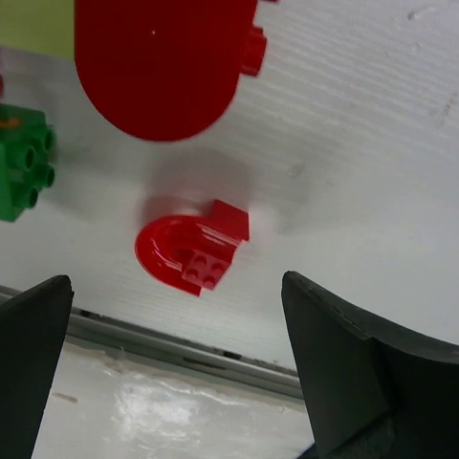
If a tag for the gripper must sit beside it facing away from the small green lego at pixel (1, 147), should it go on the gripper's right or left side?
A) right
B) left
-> A) right
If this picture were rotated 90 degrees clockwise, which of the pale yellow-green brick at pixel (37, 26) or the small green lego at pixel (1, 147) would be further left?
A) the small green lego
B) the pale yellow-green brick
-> A) the small green lego
